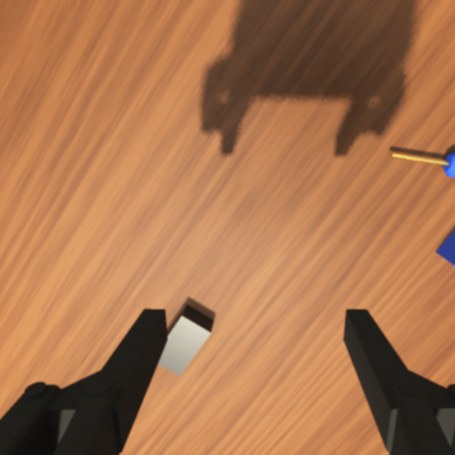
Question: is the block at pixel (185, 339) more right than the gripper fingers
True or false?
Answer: False

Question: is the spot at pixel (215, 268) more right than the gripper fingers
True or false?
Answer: False

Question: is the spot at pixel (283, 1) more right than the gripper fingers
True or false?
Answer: True

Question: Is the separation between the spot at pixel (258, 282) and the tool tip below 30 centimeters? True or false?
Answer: True

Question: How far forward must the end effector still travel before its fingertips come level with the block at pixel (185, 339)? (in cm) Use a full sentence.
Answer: The remaining forward travel before the fingers are even with the block at pixel (185, 339) is 11.6 centimeters.

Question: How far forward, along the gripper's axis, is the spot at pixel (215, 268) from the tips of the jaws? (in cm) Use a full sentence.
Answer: In the gripper's forward direction, the gap from the tips to the spot at pixel (215, 268) measures 13.6 centimeters.

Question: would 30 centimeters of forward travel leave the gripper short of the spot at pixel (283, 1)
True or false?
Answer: False

